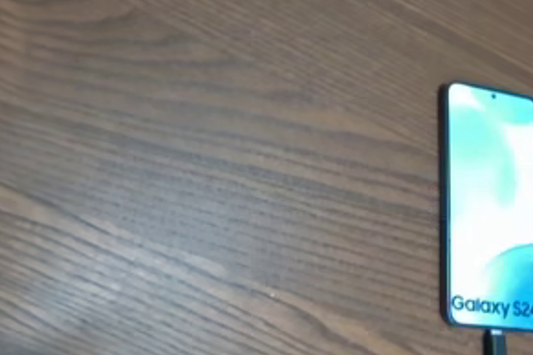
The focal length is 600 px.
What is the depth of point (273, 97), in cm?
35.7
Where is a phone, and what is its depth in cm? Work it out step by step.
Position in the image: (495, 299)
Endpoints: (495, 90), (495, 328)
Size in pixels = 328 - 90 = 238 px
True size ~ 15.6 cm
Depth = focal length * true size / size in pixels = 600 * 15.6 / 238 = 39.3 cm
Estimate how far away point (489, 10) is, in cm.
42.2
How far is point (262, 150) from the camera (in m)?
0.35
